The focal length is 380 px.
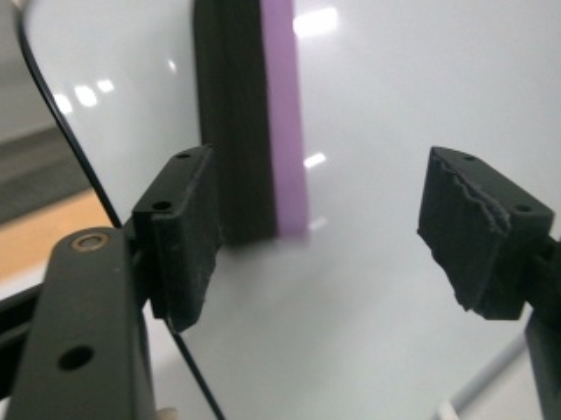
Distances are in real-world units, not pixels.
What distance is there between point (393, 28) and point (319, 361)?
0.192 m

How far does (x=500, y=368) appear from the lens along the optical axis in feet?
0.911

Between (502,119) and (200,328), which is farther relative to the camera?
(502,119)

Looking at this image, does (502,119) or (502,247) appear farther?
(502,119)

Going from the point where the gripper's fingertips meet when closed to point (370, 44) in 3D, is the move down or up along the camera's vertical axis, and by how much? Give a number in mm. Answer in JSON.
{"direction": "up", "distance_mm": 89}

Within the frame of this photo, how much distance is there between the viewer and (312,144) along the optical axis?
0.197 metres

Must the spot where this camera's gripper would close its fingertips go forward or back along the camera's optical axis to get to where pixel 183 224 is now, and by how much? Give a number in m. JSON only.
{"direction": "back", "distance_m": 0.028}

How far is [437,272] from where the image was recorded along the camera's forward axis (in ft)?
0.769

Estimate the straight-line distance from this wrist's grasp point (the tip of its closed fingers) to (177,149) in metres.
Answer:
0.089

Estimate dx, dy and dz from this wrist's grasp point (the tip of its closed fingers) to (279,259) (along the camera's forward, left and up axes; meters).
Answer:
(0.084, 0.010, -0.030)

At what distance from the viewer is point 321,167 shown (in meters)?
0.200

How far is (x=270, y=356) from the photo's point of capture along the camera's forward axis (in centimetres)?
19.0

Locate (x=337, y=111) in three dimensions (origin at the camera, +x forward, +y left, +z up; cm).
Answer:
(20.3, -3.1, 5.3)

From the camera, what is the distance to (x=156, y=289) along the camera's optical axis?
0.085 metres

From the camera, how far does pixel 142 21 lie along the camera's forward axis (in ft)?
0.551

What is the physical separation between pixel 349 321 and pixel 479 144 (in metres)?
0.148

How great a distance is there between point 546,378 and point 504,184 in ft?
0.140

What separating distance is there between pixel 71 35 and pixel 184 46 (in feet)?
0.148

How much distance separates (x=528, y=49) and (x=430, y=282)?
0.189 m

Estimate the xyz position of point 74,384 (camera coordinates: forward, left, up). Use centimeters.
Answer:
(5.1, 2.7, -2.3)

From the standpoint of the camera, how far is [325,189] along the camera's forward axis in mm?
201

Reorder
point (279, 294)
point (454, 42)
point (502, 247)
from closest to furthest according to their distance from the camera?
point (502, 247), point (279, 294), point (454, 42)

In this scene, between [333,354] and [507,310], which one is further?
[333,354]

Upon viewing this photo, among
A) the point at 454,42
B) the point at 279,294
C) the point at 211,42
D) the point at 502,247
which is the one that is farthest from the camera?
the point at 454,42

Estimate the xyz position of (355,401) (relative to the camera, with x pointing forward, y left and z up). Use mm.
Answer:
(211, -42, -108)

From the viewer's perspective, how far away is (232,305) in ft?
0.595

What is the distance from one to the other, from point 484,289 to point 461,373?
19.8 centimetres
